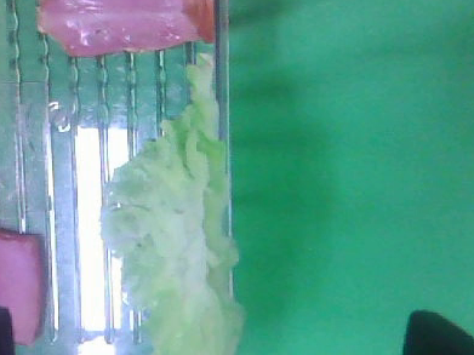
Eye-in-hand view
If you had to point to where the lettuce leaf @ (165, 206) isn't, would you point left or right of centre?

Right

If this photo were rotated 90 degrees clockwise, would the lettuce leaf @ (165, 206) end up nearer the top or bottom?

Top

